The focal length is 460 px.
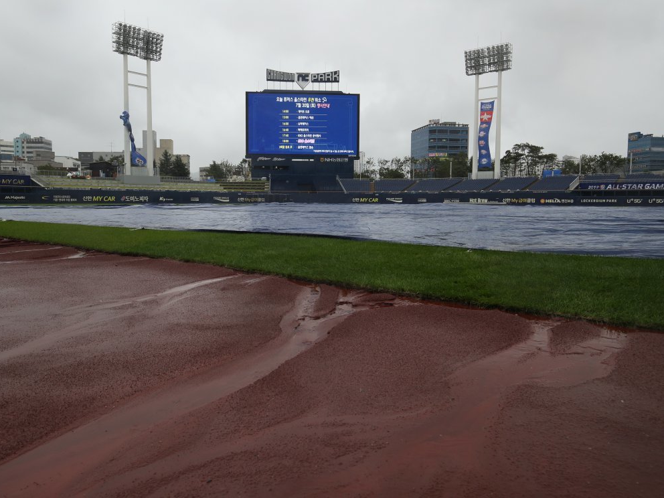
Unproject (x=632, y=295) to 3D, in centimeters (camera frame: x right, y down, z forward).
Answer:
(343, 53, 536)

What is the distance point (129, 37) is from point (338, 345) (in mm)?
63387

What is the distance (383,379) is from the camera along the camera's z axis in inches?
131

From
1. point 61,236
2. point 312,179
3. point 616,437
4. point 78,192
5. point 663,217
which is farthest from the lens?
point 312,179

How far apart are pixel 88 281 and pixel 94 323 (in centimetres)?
243

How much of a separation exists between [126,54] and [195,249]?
55.8 m

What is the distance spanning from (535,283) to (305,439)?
450 centimetres

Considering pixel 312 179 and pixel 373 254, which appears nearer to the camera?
pixel 373 254

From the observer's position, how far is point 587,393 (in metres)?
3.14

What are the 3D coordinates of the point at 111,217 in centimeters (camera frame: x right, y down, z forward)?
(-1079, -152, 2180)

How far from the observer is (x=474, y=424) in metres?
2.71

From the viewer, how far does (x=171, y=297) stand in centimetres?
589

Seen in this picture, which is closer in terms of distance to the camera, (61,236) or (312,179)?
(61,236)

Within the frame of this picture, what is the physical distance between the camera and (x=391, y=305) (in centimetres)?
538

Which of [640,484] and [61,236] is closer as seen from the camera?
[640,484]

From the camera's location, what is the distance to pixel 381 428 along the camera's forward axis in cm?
264

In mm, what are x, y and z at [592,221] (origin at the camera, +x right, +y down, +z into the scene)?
(10363, -1082, 18610)

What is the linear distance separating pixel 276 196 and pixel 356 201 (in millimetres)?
8211

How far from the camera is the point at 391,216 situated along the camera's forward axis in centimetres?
2353

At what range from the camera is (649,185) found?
3909 centimetres

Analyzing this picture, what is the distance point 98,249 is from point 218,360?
756 cm

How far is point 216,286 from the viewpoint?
648cm

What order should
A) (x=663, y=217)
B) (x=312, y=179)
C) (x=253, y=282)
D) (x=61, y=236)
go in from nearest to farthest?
(x=253, y=282), (x=61, y=236), (x=663, y=217), (x=312, y=179)
